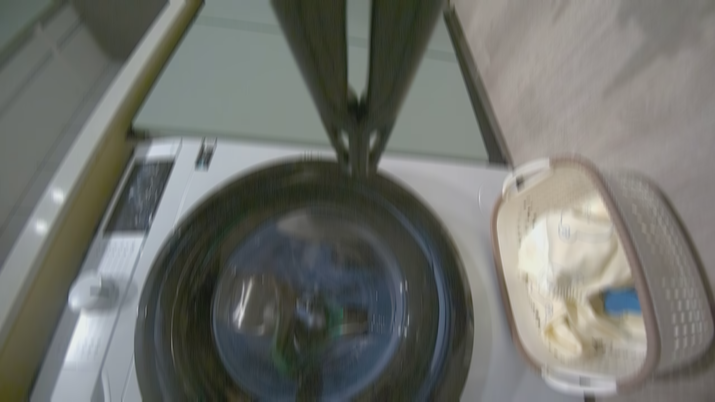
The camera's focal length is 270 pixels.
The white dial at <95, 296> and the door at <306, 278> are thirty centimetres apart.
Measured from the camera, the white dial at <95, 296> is thirty-six centimetres away.
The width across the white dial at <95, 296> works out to six centimetres.
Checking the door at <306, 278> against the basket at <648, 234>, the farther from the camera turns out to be the door.
